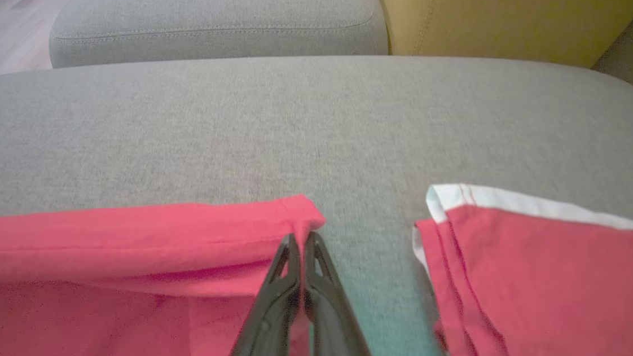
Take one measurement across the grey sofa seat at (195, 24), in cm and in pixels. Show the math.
True size ≈ 52.4 cm
Edges: (52, 30), (383, 17)
Size in the image = √((383 - 52)² + (30 - 17)²) = 331 px
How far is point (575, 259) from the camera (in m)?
0.121
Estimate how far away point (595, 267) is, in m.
0.118
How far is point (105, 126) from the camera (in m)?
0.225
